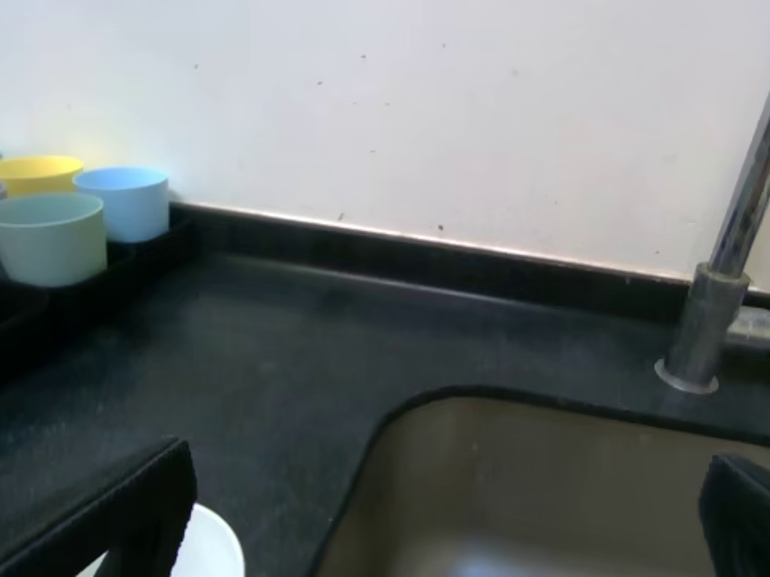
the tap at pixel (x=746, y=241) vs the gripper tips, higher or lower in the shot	Higher.
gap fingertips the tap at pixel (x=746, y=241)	34.0 cm.
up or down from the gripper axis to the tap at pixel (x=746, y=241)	Down.
